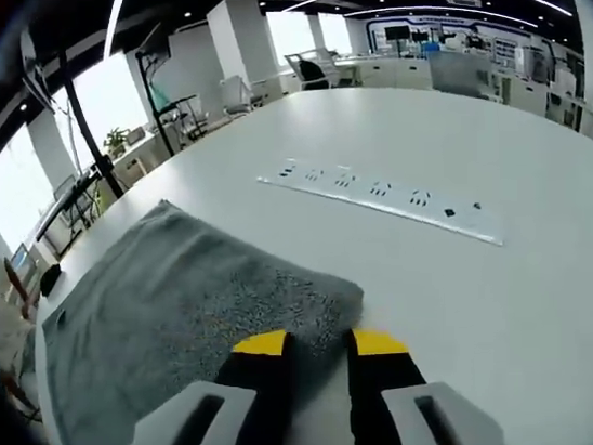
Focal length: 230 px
- how far apart point (249,384) and point (201,74)
Answer in millimeters.
- 5160 mm.
- So is point (249,384) further from the camera than 50 mm, would you say? Reply YES or NO.
- YES.
- Of point (145,144) and point (201,74), which sits deeper in the scene?
- Point (201,74).
- Hey, which is nearer the camera, point (453,143) or point (320,383)?
- Point (320,383).
- Ranking point (225,235) and point (343,81) by distance from the camera, which comes out farther?
- Point (343,81).
- need distance point (343,81) to point (225,235)
Answer in millimeters.
- 2693 mm.
- What is the distance between point (453,143) and point (320,383), measured point to point (millimeters)?
- 341 mm.
